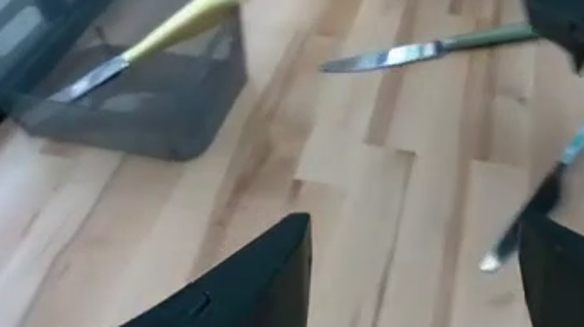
Operator: Is the green handle at (506, 34) inside 600 millimeters of the manipulator's finger tips?
[A] No
[B] Yes
Robot: [B]
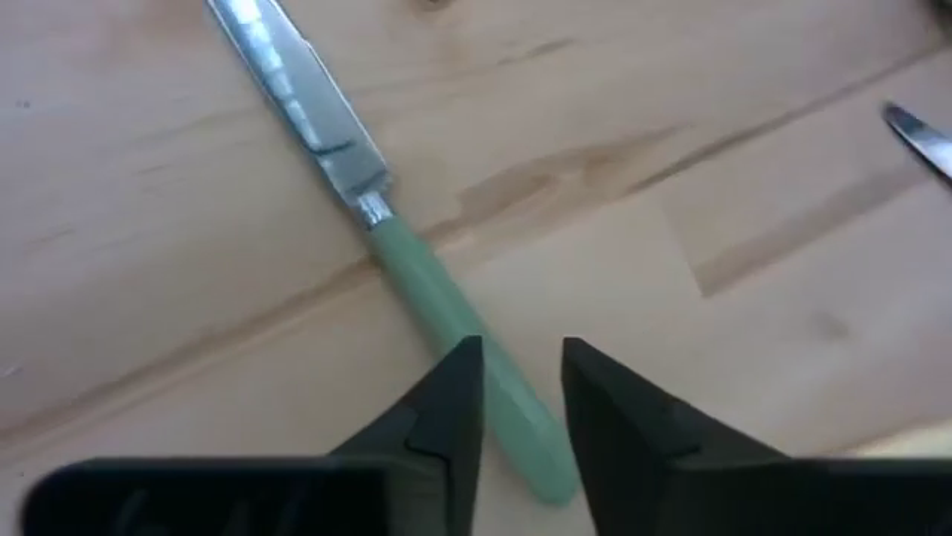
Operator: Is the green handle at (530, 432) inside 90 millimeters of the manipulator's finger tips?
[A] Yes
[B] No
Robot: [A]
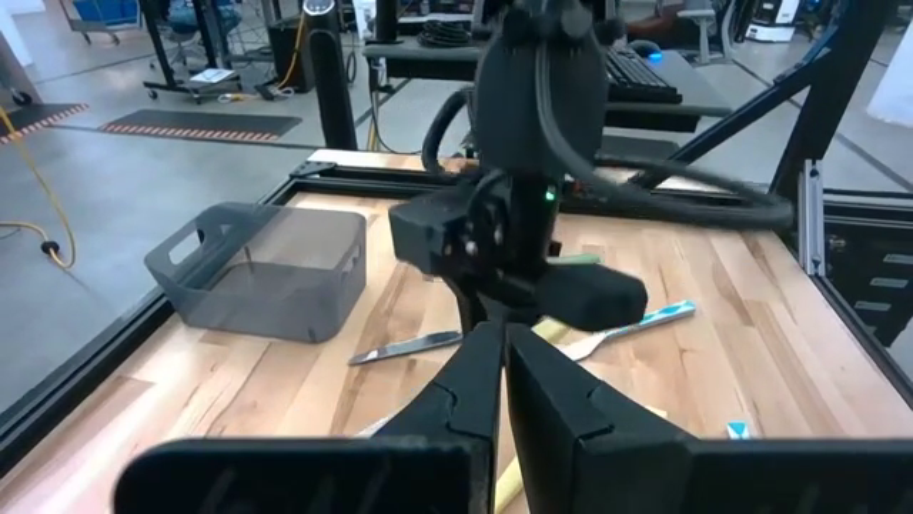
Operator: Is the blade at (438, 340) inside 250 millimeters of the manipulator's finger tips?
[A] Yes
[B] No
Robot: [B]
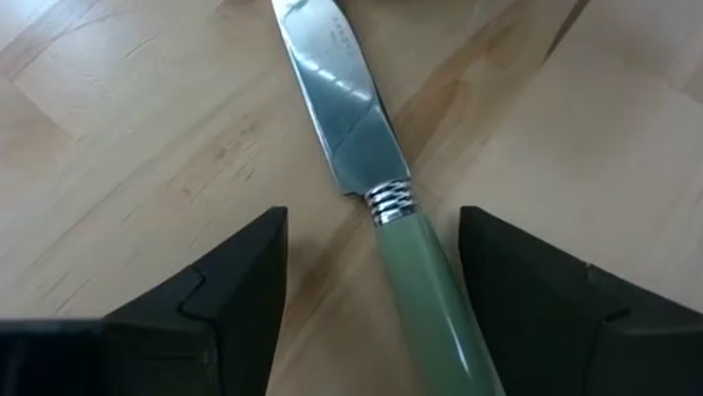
Operator: Is the green handle at (450, 353) inside 50 millimeters of the manipulator's finger tips?
[A] No
[B] Yes
Robot: [B]
